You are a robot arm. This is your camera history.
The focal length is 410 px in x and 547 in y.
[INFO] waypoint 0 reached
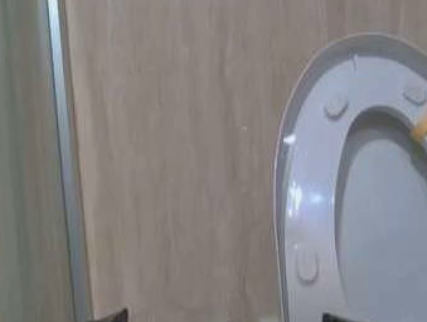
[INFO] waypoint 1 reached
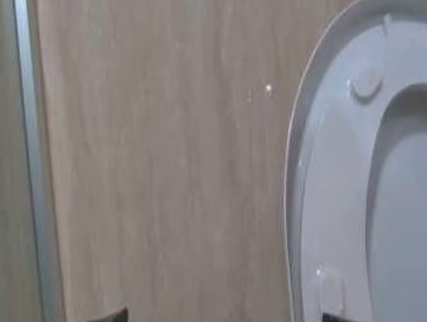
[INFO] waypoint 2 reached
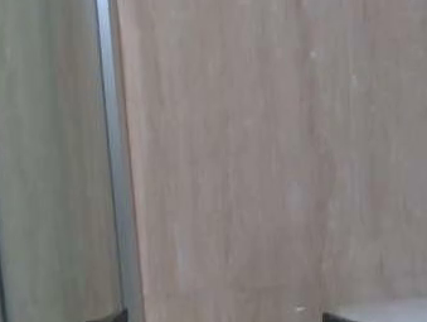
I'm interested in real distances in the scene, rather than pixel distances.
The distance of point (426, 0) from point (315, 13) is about 20 cm.
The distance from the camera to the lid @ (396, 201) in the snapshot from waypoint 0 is 68 cm.
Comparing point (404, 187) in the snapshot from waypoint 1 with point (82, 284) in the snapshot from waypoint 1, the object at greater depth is point (82, 284) in the snapshot from waypoint 1.
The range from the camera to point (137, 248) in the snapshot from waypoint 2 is 85 cm.
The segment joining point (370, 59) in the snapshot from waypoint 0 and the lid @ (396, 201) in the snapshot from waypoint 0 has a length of 18 cm.
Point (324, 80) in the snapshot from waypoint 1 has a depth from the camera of 56 cm.
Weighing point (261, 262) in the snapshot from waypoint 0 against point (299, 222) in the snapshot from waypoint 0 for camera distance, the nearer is point (299, 222) in the snapshot from waypoint 0.
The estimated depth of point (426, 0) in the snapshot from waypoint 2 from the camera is 75 cm.
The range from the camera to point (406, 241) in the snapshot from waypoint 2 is 78 cm.
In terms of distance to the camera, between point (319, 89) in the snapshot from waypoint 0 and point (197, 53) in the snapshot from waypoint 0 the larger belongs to point (197, 53) in the snapshot from waypoint 0.
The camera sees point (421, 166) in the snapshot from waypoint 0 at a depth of 68 cm.
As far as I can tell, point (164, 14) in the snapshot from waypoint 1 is 84 cm from the camera.
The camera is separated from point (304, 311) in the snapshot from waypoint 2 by 81 cm.
